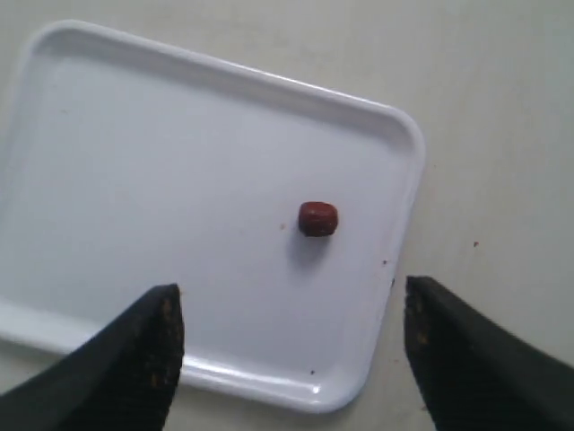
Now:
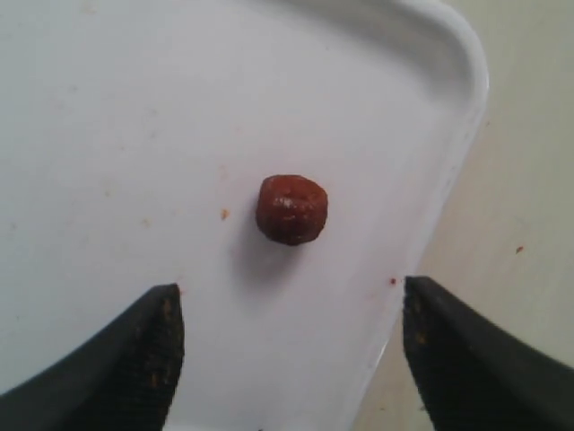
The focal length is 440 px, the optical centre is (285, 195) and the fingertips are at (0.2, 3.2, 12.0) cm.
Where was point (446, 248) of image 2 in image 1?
[419, 243]
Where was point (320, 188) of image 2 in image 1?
[333, 207]
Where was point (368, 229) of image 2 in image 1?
[366, 231]
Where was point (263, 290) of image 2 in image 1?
[306, 270]
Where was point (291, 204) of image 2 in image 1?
[314, 212]
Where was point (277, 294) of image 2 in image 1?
[314, 273]
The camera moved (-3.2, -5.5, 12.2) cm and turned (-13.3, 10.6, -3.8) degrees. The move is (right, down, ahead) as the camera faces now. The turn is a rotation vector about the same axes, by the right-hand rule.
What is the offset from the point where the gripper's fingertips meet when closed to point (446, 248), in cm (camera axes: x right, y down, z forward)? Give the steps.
In image 1: (419, 243)
Lens distortion: small
Corrected for the turn = (419, 243) rotated by (13.3, -10.6, 3.8) degrees = (334, 146)
Parallax in x = 334 - 446 = -112 px
Pixels from centre = 334 - 285 = 49 px
Depth = (focal length × move right - pixels from centre × move ahead) / parallax = (440 × (-3.2) - 49 × 12.2) / (-112) = (-1408 - 597.8) / (-112) = -2005.8 / (-112) = 17.9 cm
Right of the camera = (x - centre x) × depth / focal length = (446 - 285) × 17.9 / 440 = 6.5 cm
Down from the camera = (y - centre y) × depth / focal length = (248 - 195) × 17.9 / 440 = 2.2 cm
From the fingertips = (right, down, depth) - fingertips = (6.5, 2.2, 17.9) - (0.2, 3.2, 12.0) = (6.3, -1.0, 5.9) cm
Between the fingers? no
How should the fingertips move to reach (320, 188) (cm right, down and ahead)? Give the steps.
In image 1: (333, 207)
Lens distortion: small
Corrected for the turn = (333, 207) rotated by (13.3, -10.6, 3.8) degrees = (254, 104)
Parallax in y = 104 - 188 = -84 px
Pixels from centre = 104 - 195 = -91 px
Depth = (focal length × move down - pixels from centre × move ahead) / parallax = (440 × (-5.5) - (-91) × 12.2) / (-84) = (-2420 - (-1110.2)) / (-84) = -1309.8 / (-84) = 15.6 cm
Right of the camera = (x - centre x) × depth / focal length = (320 - 285) × 15.6 / 440 = 1.2 cm
Down from the camera = (y - centre y) × depth / focal length = (188 - 195) × 15.6 / 440 = -0.2 cm
From the fingertips = (right, down, depth) - fingertips = (1.2, -0.2, 15.6) - (0.2, 3.2, 12.0) = (1.0, -3.4, 3.6) cm
Between the fingers? no
